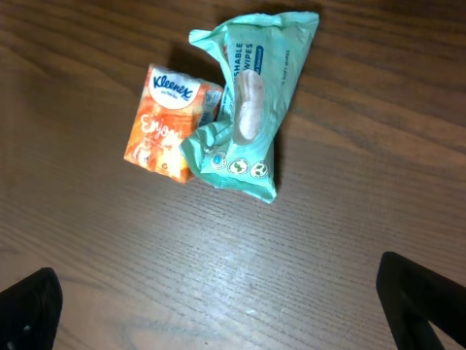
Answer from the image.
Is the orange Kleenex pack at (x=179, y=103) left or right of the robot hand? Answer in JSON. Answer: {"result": "left"}
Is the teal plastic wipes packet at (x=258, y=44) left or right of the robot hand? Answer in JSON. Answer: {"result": "right"}
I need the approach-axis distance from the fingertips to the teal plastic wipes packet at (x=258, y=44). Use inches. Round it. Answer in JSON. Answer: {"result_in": 5}
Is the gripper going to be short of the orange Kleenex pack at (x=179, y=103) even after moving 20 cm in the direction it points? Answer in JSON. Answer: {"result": false}
